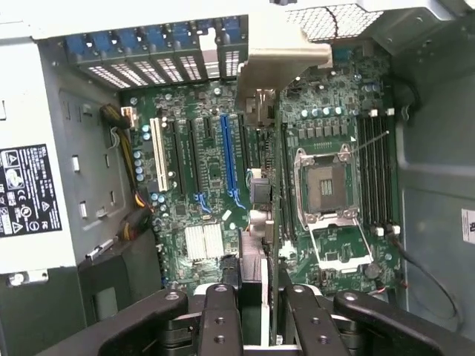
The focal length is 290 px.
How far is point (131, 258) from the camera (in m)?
0.268
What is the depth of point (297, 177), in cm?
36.1
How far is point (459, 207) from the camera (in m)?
0.272
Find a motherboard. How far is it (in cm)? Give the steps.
Position in the image: (198, 156)
Endpoints: (148, 194), (395, 165)
Span in the image = sqrt((395 - 148)**2 + (194 - 165)**2) = 249 px
Real span ~ 30.9 cm
Depth = focal length * real span / span in the image = 290 * 30.9 / 249 = 36.0 cm
